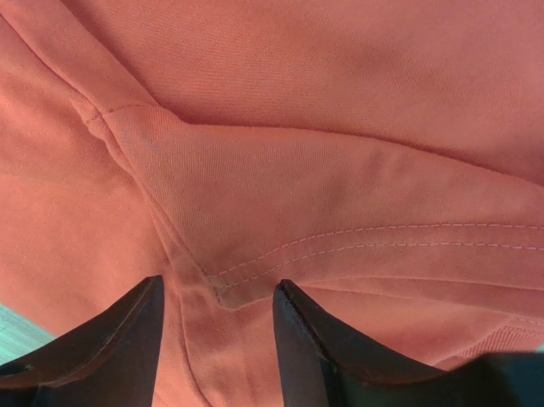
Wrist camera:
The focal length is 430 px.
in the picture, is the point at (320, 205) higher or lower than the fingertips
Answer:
higher
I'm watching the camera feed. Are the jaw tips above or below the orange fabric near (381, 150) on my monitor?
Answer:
below
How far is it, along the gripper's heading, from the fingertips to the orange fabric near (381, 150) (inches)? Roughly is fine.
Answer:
1 in
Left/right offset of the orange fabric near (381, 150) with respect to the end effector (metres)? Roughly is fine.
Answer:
0.05 m to the right
